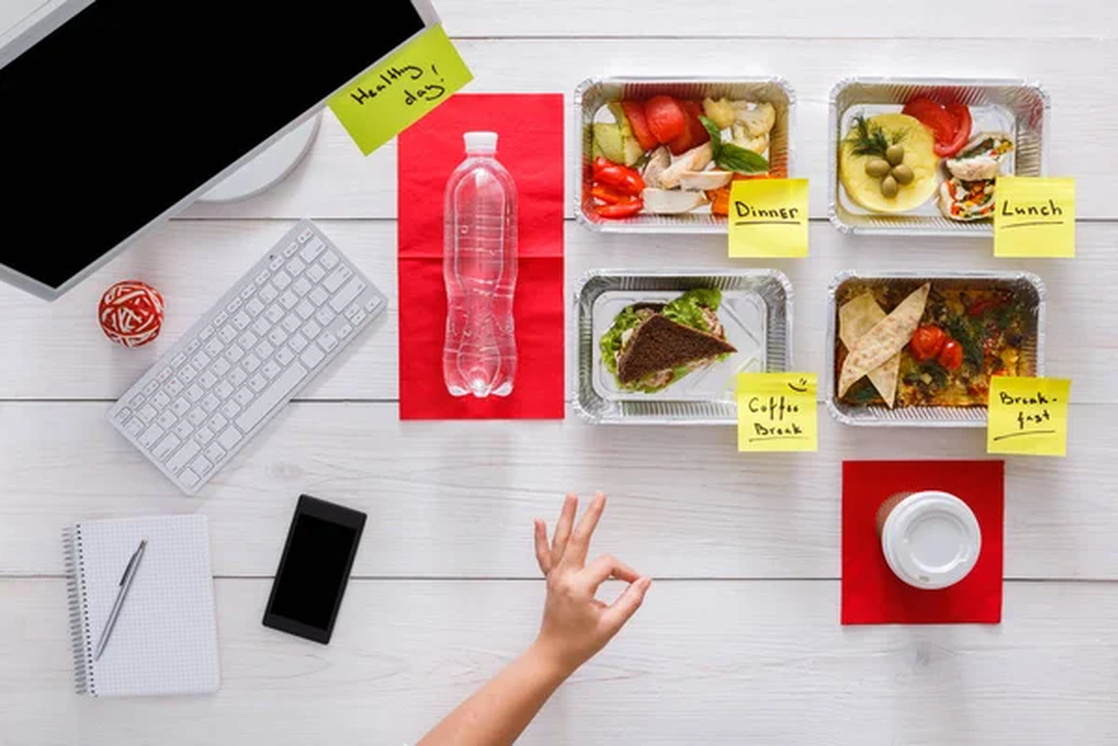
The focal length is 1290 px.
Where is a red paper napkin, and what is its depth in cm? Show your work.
Location: (537, 254)
Edge pixels: (477, 418), (489, 94)
Size in pixels = sqrt((489 - 477)**2 + (418 - 94)**2) = 324 px
Actual size ~ 32.2 cm
Distance from the camera = focal length * actual size / size in pixels = 1290 * 32.2 / 324 = 128.2 cm
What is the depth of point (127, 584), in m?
1.29
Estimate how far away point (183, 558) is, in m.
1.29
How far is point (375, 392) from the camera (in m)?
1.29
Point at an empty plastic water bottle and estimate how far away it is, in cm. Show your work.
Location: (479, 273)
Edge pixels: (479, 396), (481, 133)
Size in pixels = sqrt((481 - 479)**2 + (396 - 133)**2) = 263 px
Actual size ~ 26.1 cm
Distance from the camera = focal length * actual size / size in pixels = 1290 * 26.1 / 263 = 128.0 cm
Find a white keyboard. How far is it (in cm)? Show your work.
Location: (246, 359)
Edge pixels: (146, 455), (347, 262)
Size in pixels = sqrt((347 - 146)**2 + (455 - 262)**2) = 279 px
Actual size ~ 27.8 cm
Distance from the camera = focal length * actual size / size in pixels = 1290 * 27.8 / 279 = 128.5 cm
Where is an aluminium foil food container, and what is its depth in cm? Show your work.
Location: (947, 280)
Edge pixels: (822, 386), (1046, 299)
Size in pixels = sqrt((1046 - 822)**2 + (386 - 299)**2) = 240 px
Actual size ~ 23.7 cm
Distance from the camera = focal length * actual size / size in pixels = 1290 * 23.7 / 240 = 127.4 cm
